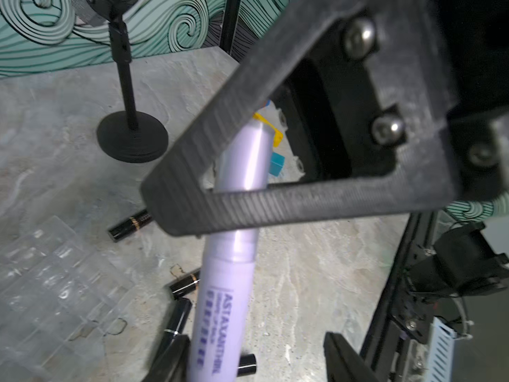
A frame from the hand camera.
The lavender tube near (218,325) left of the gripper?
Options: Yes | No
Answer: Yes
